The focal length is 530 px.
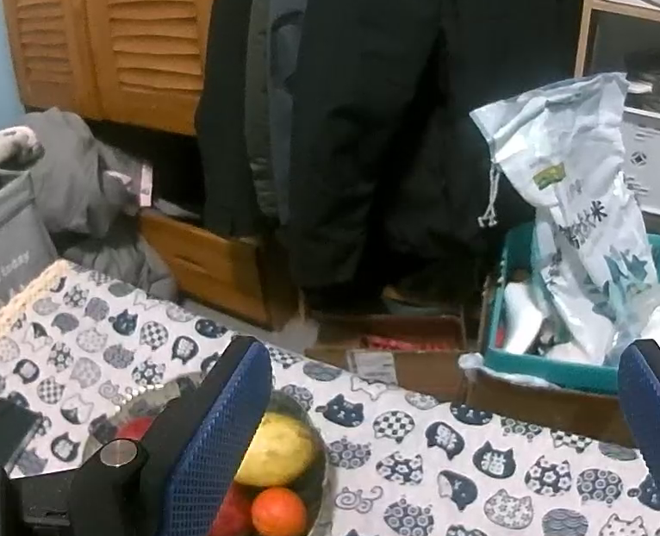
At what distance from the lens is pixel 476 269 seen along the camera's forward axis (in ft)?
2.445

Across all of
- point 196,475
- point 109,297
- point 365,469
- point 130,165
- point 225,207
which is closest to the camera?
point 196,475

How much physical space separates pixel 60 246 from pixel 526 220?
2.759ft

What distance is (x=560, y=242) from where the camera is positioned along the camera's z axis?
23.16 inches

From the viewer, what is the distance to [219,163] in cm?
78.7

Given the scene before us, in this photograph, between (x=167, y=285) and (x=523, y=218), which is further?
(x=167, y=285)

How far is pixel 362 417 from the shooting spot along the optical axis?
49.7 cm

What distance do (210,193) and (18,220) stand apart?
1.031 ft

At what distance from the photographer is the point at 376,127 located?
2.050 ft

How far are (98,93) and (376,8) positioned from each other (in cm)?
68.9

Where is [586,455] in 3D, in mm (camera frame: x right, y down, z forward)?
(221, 176, 420)

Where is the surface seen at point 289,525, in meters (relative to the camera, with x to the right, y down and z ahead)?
(-0.041, 0.203, 0.389)

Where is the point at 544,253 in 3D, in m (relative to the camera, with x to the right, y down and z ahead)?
(0.257, -0.015, 0.607)

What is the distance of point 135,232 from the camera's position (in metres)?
1.135

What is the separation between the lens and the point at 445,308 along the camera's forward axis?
0.949 m

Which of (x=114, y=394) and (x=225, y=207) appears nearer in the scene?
(x=114, y=394)

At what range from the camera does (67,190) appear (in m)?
0.905

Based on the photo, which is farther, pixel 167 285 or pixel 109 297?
pixel 167 285

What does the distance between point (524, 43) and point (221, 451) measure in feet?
2.195

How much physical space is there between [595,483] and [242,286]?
79.2 centimetres

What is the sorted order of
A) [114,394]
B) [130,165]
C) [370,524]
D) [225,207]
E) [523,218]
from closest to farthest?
[370,524]
[114,394]
[523,218]
[225,207]
[130,165]

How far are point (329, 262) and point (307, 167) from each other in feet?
0.471

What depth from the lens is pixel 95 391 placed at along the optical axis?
0.569 m
